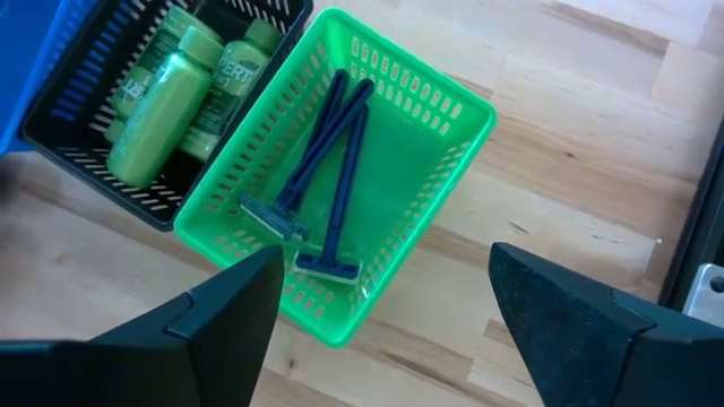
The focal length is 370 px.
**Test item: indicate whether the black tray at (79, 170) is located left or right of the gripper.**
left

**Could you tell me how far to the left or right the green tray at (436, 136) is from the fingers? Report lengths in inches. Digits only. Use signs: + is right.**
1.5

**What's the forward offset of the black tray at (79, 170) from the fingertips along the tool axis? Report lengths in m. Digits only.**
0.108

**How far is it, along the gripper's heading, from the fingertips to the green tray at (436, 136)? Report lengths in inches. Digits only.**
6.2

